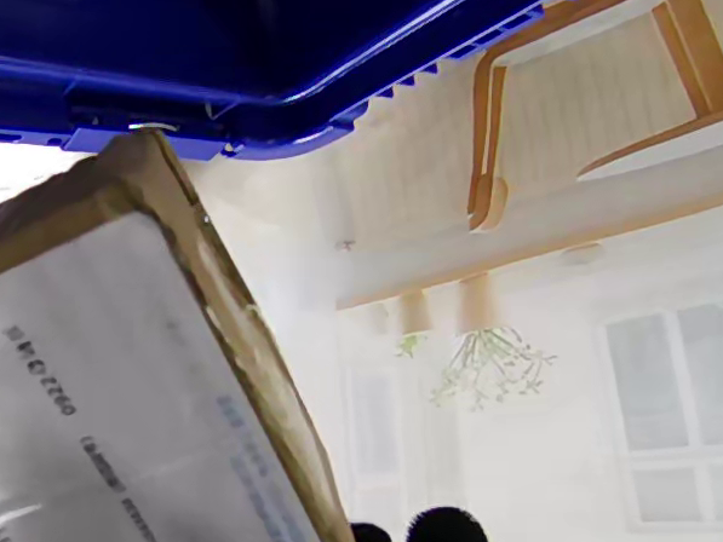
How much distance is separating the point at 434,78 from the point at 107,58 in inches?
19.68

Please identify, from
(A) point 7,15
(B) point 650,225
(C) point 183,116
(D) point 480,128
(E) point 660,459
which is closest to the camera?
(A) point 7,15

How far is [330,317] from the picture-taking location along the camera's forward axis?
26.92 inches

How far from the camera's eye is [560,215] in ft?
1.968

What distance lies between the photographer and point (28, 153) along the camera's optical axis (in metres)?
0.571

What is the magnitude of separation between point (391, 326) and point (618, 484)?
0.225 meters

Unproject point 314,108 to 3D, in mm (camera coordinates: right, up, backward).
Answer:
(-21, 64, -277)

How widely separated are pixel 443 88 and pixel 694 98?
19.6 cm

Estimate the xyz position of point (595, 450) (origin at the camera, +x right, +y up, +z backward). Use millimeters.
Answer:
(167, -135, -536)

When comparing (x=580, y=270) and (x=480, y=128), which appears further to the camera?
(x=480, y=128)

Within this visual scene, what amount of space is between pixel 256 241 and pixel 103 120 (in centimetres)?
48.3

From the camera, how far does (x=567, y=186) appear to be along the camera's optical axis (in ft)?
1.980

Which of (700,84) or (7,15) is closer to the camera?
(7,15)

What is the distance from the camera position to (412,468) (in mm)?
605

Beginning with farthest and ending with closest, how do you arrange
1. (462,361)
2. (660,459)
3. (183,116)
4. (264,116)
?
1. (462,361)
2. (660,459)
3. (264,116)
4. (183,116)

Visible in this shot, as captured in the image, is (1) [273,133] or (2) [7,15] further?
(1) [273,133]

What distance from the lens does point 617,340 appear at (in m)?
0.549

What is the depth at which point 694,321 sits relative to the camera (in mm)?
529

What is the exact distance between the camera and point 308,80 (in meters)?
0.272

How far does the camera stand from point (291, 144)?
0.281 m

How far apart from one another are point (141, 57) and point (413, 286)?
447 millimetres

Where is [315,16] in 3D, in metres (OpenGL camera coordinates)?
(-0.020, 0.095, -0.267)

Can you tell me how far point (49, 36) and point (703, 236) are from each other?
0.476m
